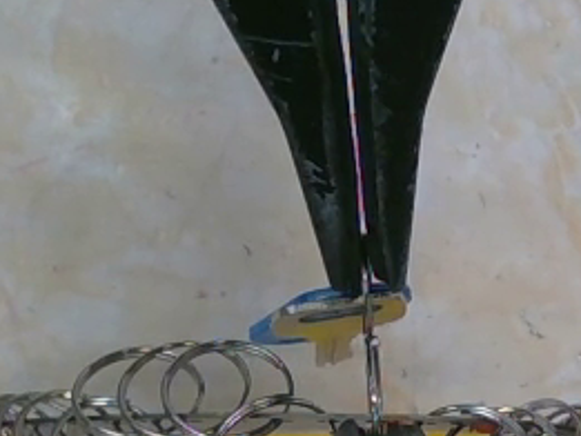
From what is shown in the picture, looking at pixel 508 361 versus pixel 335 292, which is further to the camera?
pixel 508 361

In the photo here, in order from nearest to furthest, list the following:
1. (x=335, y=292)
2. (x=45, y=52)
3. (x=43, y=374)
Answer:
(x=335, y=292) < (x=43, y=374) < (x=45, y=52)

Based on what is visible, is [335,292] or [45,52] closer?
[335,292]

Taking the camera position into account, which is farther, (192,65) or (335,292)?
(192,65)

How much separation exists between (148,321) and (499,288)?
115mm

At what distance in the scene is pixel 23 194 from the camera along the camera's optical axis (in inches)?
9.82

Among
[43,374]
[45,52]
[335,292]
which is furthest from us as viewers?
[45,52]

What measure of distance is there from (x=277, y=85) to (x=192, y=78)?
0.562 ft

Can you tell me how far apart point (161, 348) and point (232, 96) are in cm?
8.3

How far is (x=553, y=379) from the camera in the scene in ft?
0.917

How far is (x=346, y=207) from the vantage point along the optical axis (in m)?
0.127

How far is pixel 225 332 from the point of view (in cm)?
25.2

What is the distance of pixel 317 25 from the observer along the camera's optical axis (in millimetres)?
104

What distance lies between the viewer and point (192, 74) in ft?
0.910

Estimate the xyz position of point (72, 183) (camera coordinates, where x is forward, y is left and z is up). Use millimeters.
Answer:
(254, 59, 9)

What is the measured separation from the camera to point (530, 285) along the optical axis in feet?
0.950

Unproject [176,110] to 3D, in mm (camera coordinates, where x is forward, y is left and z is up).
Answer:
(272, 33, 31)

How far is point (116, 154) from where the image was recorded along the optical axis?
0.261 metres

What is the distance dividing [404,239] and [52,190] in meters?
0.145

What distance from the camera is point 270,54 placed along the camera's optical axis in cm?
10.6

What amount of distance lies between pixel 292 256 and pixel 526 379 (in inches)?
3.42

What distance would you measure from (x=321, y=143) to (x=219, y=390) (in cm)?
14.3

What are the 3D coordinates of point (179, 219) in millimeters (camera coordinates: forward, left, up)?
(260, 31, -1)
